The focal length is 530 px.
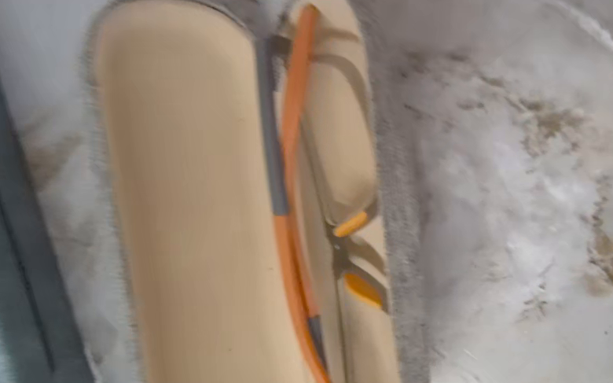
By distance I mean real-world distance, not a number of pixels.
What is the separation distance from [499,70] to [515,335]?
96mm

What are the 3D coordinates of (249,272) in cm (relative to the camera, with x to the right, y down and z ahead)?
(-1.8, 2.7, 19.5)

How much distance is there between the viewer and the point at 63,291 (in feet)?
0.779

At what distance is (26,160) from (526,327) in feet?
0.657

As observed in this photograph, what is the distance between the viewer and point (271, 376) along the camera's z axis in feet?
0.651

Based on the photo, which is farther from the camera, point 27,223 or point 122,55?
point 27,223

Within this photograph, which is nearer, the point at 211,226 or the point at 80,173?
the point at 211,226

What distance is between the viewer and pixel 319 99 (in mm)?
181

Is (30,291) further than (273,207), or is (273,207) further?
(30,291)

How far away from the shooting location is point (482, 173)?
7.56 inches

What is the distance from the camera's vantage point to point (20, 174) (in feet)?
0.760

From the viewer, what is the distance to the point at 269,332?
0.199m

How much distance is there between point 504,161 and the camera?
18.9 cm

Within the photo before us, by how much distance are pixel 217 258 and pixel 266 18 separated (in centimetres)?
8.1

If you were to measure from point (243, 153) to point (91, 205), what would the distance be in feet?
0.243

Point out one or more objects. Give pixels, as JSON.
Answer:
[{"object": "glasses case", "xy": [211, 235]}]

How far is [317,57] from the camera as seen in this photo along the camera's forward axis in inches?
6.95

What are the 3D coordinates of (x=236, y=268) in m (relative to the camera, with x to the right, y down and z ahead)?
(-0.022, 0.025, 0.193)
